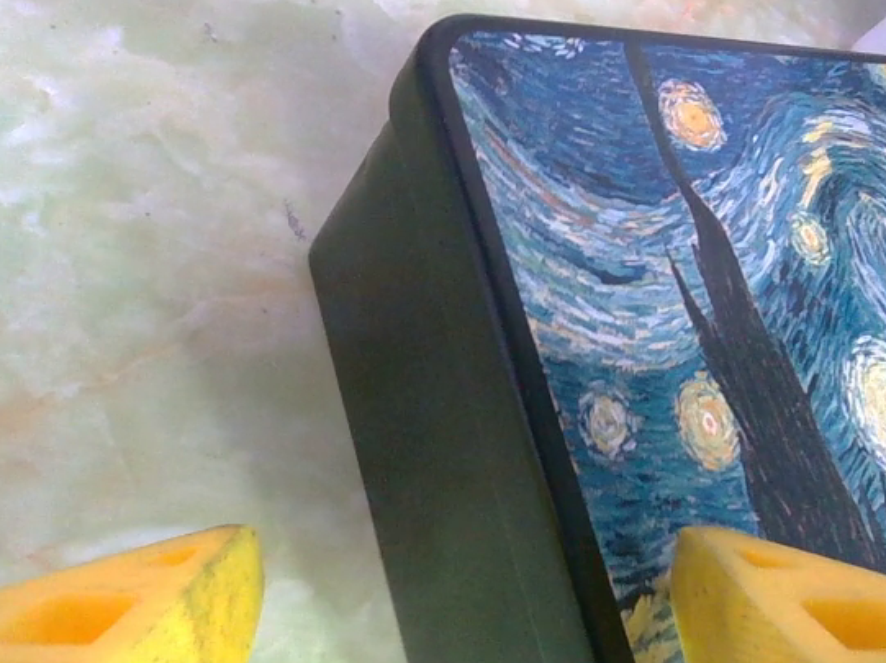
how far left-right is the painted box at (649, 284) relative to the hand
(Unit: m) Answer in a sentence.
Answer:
It comes to 0.031 metres right.
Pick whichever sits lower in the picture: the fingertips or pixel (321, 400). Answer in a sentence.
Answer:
In the picture, the fingertips appear lower than pixel (321, 400).
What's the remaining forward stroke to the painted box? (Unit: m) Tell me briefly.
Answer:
Something like 0.032 metres.
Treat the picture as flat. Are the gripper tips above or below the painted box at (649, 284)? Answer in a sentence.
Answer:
The gripper tips appear below the painted box at (649, 284) in the picture.
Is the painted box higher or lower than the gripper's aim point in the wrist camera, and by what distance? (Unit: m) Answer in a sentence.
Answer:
Move 0.023 metres up.
